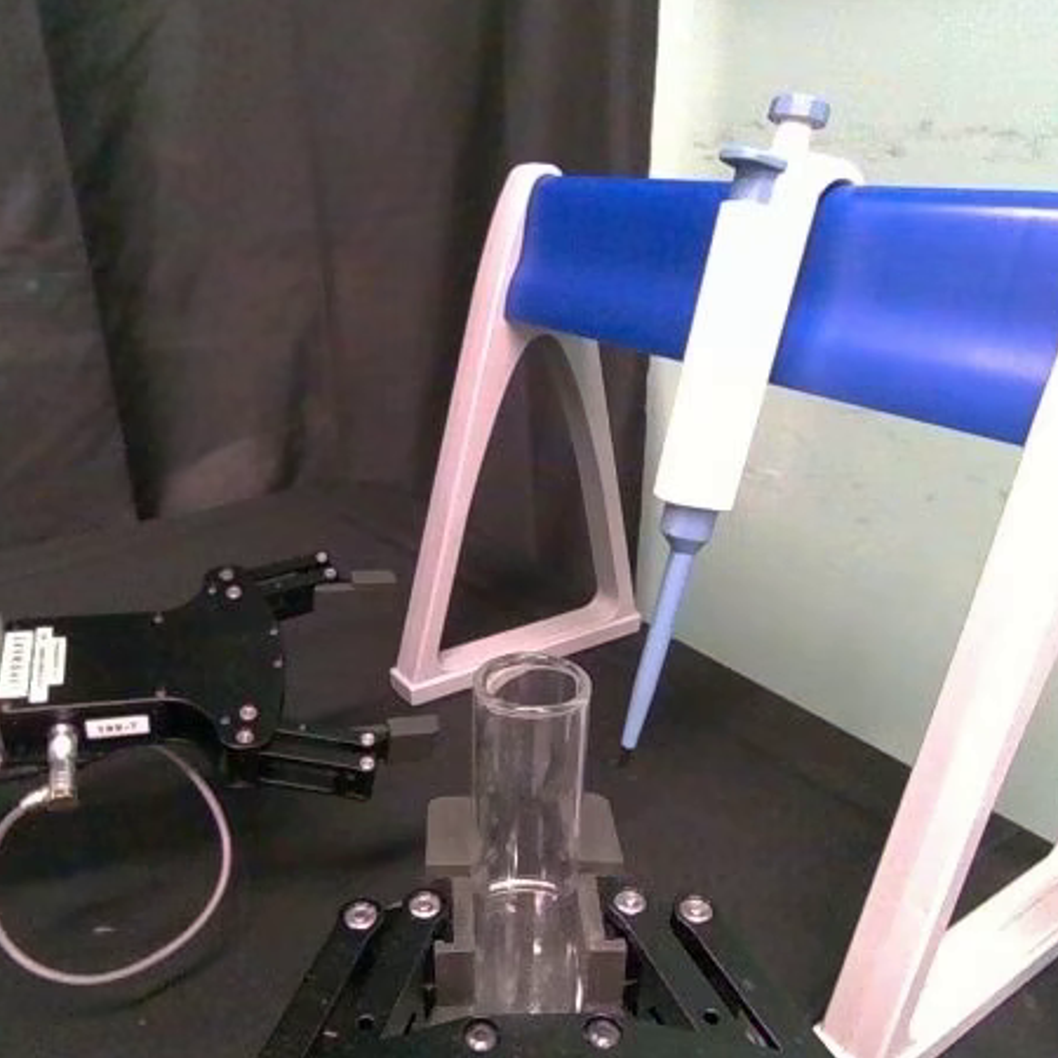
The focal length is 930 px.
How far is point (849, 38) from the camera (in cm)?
67.8
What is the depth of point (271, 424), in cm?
79.3
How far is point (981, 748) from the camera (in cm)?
25.8
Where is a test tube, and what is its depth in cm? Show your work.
Location: (530, 694)
Edges: (478, 833), (577, 833)
Span in the image = 577 − 478 = 99 px
Actual span ≈ 1.5 cm
Distance from the camera = focal length × actual span ÷ span in the image = 930 × 1.5 ÷ 99 = 14.1 cm
